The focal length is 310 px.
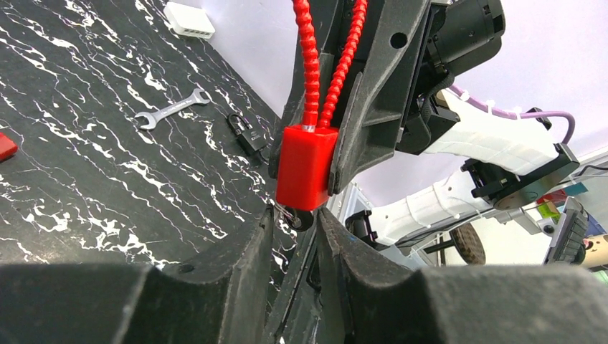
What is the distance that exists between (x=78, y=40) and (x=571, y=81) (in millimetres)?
916

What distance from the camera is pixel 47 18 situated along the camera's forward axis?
476 millimetres

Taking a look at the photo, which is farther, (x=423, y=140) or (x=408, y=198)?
(x=408, y=198)

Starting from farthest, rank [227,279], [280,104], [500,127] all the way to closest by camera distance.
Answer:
[280,104] → [500,127] → [227,279]

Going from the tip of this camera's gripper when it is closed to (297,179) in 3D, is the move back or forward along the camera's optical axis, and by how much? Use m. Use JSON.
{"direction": "back", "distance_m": 0.030}

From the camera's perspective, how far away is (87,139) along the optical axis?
433mm

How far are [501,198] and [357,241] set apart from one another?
428mm

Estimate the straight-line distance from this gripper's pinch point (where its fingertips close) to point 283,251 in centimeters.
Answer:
46.6

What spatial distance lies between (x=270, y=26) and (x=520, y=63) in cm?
54.0

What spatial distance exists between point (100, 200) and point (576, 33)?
0.85 meters

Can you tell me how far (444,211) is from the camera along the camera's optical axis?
1.654ft

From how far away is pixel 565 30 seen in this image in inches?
22.65

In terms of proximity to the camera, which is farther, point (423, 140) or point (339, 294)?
point (423, 140)

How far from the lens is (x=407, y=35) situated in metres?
0.15

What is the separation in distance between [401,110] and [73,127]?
0.45 meters

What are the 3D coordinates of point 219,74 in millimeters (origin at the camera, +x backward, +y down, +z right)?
(-713, -232, -183)

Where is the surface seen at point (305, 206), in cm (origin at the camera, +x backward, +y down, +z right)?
(-12.1, 1.2, 0.3)

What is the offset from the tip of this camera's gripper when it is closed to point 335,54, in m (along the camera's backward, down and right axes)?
(-0.011, -0.080, 0.022)

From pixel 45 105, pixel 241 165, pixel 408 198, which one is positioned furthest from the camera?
pixel 241 165

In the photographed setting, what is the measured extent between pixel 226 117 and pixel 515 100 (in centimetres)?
62.6

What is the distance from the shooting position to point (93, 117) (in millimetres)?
454

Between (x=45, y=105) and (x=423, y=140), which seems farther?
(x=45, y=105)

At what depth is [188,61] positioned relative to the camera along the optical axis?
0.66m

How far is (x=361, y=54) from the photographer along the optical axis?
16.2 centimetres

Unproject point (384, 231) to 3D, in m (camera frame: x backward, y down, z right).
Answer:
(-0.566, 0.104, 0.158)

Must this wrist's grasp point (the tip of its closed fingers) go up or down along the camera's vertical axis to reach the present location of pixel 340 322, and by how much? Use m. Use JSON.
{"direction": "down", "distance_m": 0.018}

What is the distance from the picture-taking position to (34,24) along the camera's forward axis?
456 millimetres
